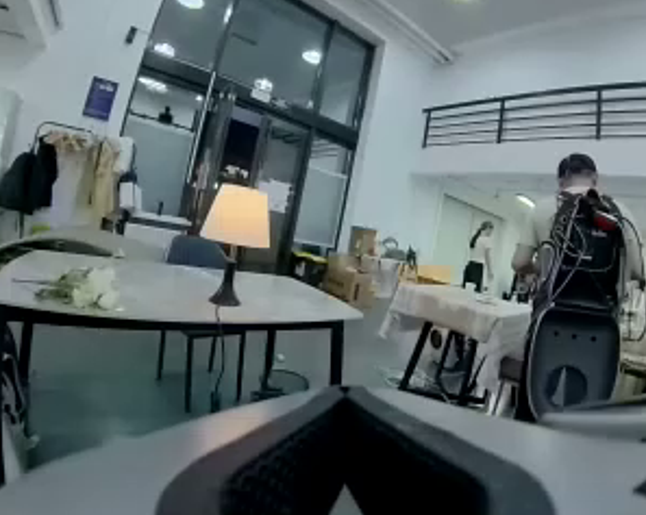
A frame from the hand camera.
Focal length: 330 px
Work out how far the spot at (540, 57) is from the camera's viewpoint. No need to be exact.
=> 392 centimetres
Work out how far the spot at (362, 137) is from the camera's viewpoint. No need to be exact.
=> 506 centimetres
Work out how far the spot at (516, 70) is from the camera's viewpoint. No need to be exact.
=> 423 centimetres
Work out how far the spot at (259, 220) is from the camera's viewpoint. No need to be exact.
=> 97 centimetres
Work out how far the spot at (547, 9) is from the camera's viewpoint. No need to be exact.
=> 346 centimetres
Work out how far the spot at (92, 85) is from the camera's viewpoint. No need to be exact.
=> 288 centimetres
